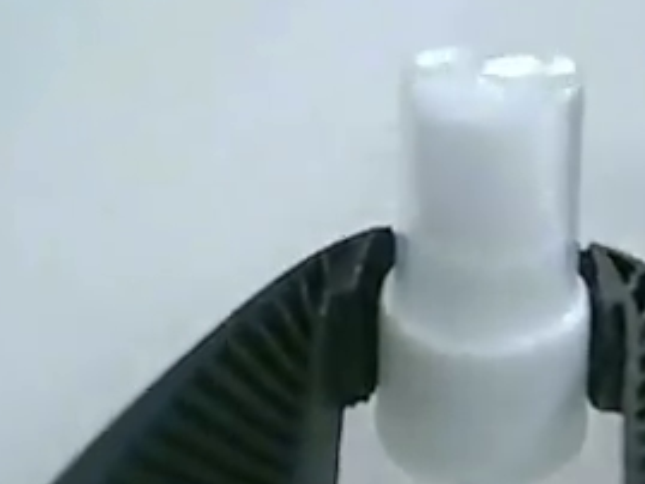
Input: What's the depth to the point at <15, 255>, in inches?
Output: 16.7 in
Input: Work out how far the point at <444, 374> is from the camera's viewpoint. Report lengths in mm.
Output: 123 mm
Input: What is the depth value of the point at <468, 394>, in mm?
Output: 123 mm
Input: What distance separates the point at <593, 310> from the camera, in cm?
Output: 12.4 cm
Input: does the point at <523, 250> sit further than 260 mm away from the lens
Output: No
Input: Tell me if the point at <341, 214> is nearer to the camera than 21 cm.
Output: No
